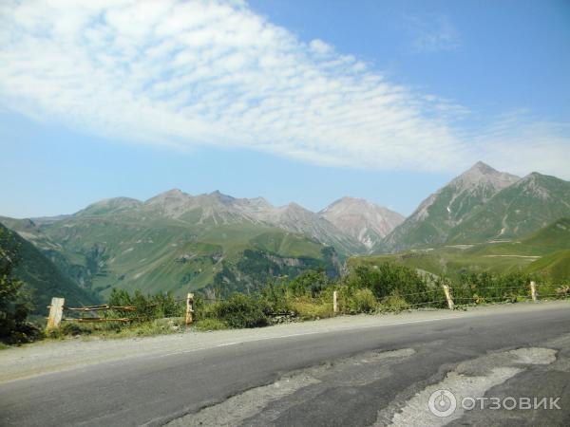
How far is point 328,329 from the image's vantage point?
587 inches

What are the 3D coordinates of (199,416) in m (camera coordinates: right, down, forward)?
(-1.26, 2.97, 6.00)

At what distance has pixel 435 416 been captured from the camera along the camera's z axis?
240 inches

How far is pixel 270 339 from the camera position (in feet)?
41.8

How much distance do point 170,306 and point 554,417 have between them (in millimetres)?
17196

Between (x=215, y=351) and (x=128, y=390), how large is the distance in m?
3.57

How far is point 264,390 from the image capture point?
714cm

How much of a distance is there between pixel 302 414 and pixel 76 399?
3927mm

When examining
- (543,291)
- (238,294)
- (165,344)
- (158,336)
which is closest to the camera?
(165,344)

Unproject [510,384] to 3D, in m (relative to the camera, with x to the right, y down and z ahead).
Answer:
(4.05, 3.08, 7.37)

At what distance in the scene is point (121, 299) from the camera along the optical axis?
1991 centimetres

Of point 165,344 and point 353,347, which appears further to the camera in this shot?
point 165,344

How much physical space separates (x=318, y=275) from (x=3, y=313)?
54.3 ft

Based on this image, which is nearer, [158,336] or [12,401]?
[12,401]

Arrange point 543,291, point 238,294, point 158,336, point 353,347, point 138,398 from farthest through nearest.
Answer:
point 543,291 > point 238,294 > point 158,336 > point 353,347 > point 138,398

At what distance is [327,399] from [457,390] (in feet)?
7.92

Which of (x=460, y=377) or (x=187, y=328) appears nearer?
(x=460, y=377)

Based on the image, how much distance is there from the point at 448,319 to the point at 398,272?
24.5ft

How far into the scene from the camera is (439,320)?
55.4ft

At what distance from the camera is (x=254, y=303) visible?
1853cm

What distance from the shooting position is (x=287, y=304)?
20250mm

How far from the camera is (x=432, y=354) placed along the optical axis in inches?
379

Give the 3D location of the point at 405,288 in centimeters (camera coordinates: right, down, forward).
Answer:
(695, 437, 2370)
